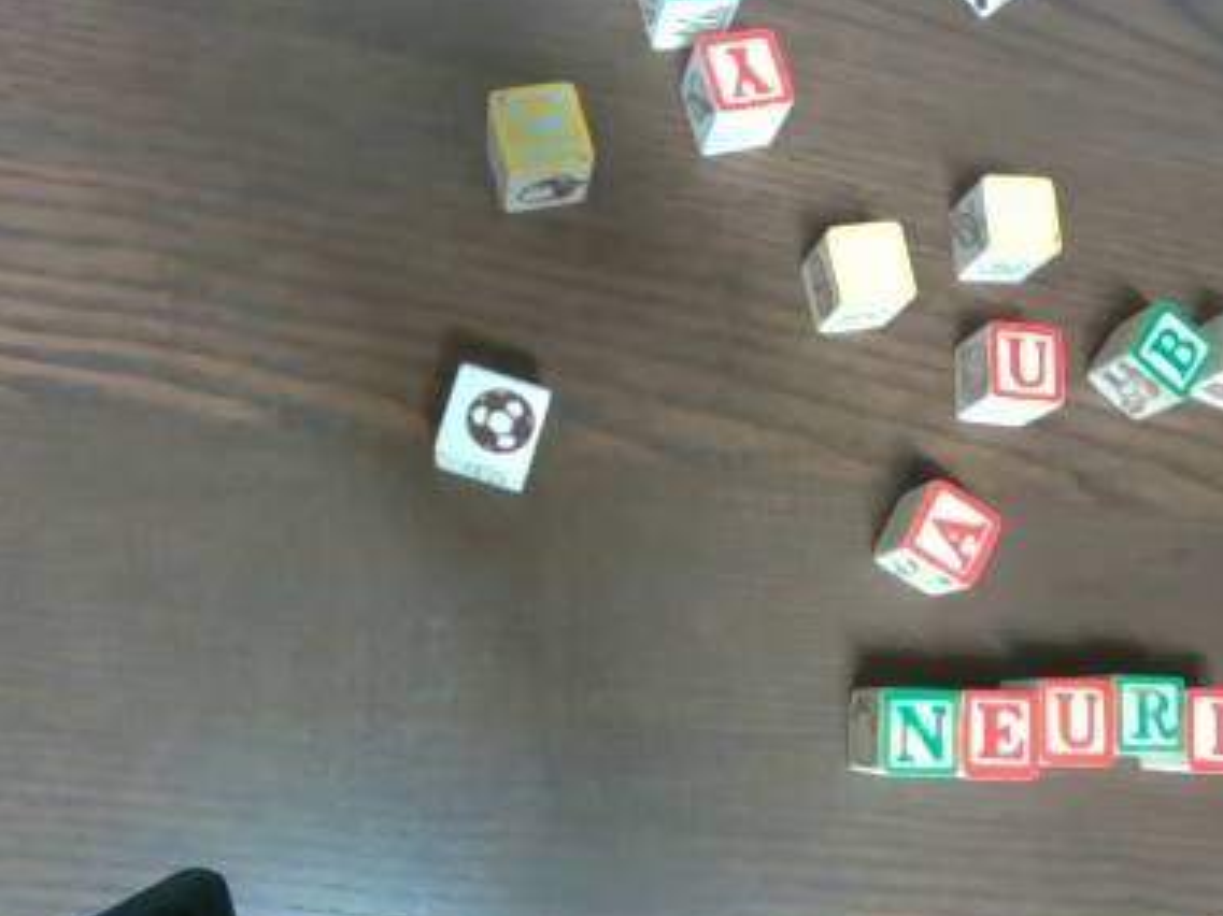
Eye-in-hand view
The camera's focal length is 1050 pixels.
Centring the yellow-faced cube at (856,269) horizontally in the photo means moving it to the left.
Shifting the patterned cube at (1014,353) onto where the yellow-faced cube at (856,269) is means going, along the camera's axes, 0.060 m left, 0.027 m up and 0.012 m back.
